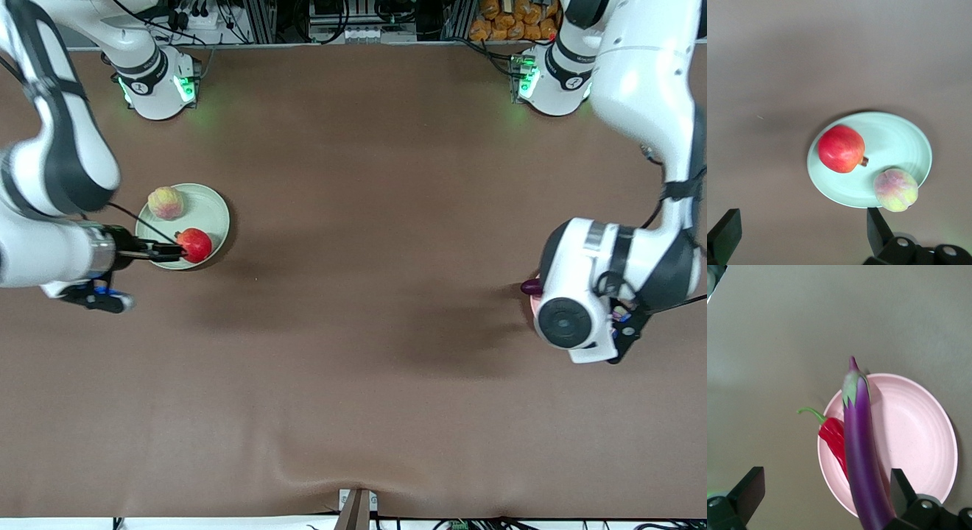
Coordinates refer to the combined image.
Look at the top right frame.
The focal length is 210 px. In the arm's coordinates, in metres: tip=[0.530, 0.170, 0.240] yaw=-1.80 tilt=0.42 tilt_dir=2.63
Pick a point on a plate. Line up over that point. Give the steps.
Plate: at (900, 138)
Where the gripper would land: (826, 100)
Gap right in the image ≈ 0.133 m
Gap up in the image ≈ -0.065 m
Image right, in the arm's axes = (cos(yaw), sin(yaw)) = (cos(-1.80), sin(-1.80)) = (-0.227, -0.974)
Image up, in the arm's axes = (-sin(yaw), cos(yaw)) = (0.974, -0.227)
Move = gap right · image right + gap up · image up = 0.133 · (-0.227, -0.974) + (-0.065) · (0.974, -0.227) = (-0.094, -0.115) m
Target = tip + move = (0.530, 0.170) + (-0.094, -0.115) = (0.436, 0.055) m
Distance to move = √((-0.094)² + (-0.115)²) = 0.149 m
Lined up to begin with (within 0.02 m)? 0.149 ≥ 0.02, so no
